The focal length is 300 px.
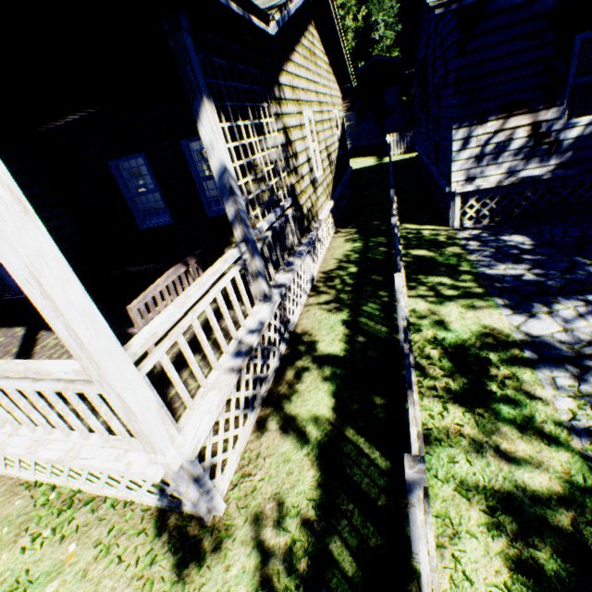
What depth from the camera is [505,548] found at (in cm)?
236

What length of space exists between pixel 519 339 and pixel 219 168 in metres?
4.64

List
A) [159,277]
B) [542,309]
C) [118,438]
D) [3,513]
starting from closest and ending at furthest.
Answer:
[118,438] → [3,513] → [542,309] → [159,277]

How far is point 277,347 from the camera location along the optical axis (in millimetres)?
4918

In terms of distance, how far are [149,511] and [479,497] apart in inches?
133

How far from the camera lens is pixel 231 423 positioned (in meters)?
3.48

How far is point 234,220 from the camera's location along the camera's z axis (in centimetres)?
394

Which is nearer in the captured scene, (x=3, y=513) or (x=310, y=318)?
(x=3, y=513)

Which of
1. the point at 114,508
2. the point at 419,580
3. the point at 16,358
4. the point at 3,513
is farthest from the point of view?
the point at 16,358

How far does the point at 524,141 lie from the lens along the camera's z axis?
6664 mm

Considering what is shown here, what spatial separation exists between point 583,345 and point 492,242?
3.60m

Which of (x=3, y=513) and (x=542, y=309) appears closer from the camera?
(x=3, y=513)

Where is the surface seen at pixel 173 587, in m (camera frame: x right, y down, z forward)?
(-1.09, 2.59, 2.62)

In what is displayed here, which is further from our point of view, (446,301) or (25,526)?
(446,301)

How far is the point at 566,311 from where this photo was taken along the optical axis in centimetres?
442

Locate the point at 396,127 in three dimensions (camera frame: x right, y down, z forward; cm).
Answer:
(835, -1404, 2462)

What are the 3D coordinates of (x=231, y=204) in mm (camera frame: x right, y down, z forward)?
(-832, -1179, 3830)

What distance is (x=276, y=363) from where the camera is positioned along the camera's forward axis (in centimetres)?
476

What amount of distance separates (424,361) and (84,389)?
156 inches

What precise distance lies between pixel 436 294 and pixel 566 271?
2229 mm

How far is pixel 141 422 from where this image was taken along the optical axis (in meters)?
2.22

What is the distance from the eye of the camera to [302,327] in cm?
562

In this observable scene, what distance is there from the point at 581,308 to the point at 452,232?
12.7ft
